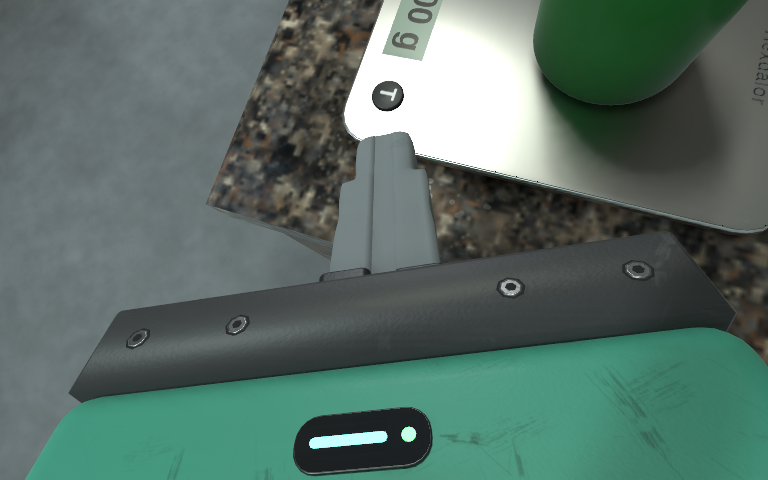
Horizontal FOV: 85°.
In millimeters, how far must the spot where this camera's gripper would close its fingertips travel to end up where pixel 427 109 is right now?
79

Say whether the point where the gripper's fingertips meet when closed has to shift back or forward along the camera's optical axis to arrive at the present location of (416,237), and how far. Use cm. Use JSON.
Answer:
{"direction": "back", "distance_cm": 5.6}

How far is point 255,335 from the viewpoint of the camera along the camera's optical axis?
0.076 metres

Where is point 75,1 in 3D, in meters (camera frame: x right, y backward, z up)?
(-1.174, -1.586, 0.908)

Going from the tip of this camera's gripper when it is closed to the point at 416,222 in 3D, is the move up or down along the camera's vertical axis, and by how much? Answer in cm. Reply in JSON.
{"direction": "down", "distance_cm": 2.8}

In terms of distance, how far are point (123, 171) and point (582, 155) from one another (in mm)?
1527

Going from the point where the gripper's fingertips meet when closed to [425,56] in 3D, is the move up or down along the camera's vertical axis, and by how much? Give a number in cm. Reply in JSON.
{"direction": "up", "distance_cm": 7.1}

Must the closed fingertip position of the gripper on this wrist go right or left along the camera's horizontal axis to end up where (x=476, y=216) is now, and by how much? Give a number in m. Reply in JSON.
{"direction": "right", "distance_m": 0.049}

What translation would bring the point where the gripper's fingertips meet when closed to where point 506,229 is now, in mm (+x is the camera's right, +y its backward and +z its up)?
(64, -62, -27)

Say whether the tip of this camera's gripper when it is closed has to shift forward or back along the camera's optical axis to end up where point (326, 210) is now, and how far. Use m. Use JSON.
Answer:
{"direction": "forward", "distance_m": 0.081}

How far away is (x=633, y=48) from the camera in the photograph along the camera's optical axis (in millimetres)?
165

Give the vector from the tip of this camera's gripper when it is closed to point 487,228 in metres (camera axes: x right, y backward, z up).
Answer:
(0.054, -0.063, -0.026)

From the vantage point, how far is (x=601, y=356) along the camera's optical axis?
2.31 inches

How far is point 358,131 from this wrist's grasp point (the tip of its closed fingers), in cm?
7.6

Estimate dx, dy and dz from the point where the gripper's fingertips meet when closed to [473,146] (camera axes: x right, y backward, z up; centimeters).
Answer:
(4.5, -5.6, 1.7)

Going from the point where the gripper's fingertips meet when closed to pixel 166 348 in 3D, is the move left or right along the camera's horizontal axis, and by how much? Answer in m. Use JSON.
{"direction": "left", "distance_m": 0.042}

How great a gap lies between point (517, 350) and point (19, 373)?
1.715m

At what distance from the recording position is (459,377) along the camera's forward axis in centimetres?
6.0

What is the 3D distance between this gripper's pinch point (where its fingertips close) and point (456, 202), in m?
0.080

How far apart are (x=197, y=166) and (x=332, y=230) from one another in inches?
49.43
